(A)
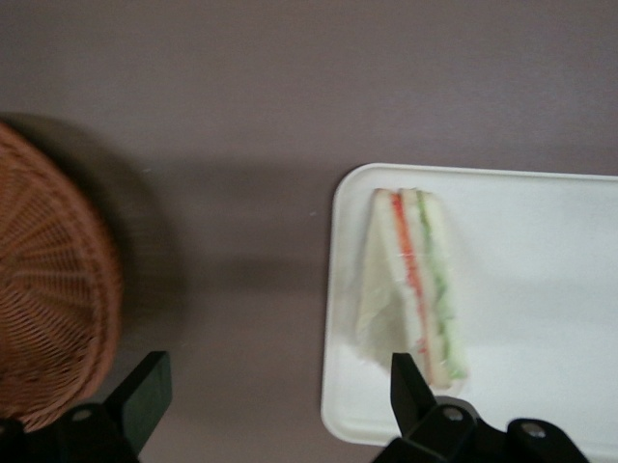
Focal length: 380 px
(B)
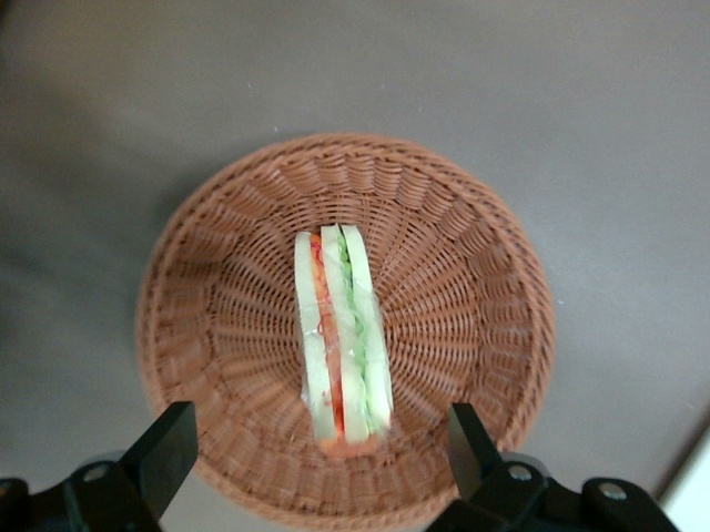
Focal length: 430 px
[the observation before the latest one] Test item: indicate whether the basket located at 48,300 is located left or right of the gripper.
left
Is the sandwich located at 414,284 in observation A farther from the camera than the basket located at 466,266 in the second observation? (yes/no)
no
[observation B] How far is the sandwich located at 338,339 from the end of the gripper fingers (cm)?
roughly 9.7cm
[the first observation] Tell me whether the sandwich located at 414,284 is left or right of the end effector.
right
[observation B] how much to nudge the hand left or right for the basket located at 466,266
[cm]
right 9.8cm
